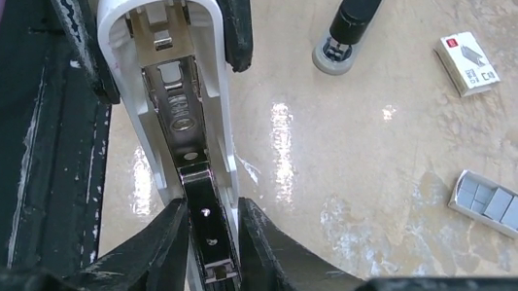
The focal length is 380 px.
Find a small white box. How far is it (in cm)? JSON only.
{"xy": [471, 71], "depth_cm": 32.3}
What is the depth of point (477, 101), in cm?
33.2
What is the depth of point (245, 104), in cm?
33.3
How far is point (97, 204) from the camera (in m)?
0.302
